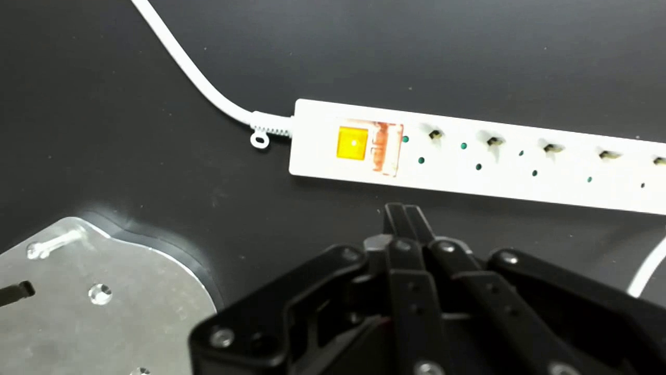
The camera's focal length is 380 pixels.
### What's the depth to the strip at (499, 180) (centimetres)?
around 27.2 centimetres

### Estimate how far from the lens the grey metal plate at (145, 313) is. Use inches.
around 10.9 inches

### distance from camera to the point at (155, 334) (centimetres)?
around 28.0 centimetres

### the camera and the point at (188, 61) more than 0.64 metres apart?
no

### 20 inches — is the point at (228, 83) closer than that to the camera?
yes

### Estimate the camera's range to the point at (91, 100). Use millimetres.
around 269 millimetres

